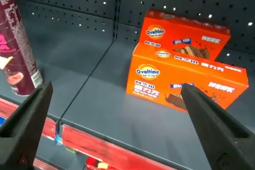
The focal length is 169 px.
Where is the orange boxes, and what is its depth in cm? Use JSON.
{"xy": [184, 77], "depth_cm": 27.3}
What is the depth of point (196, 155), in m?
0.273
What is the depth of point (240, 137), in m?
0.080
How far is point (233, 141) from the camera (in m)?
0.075
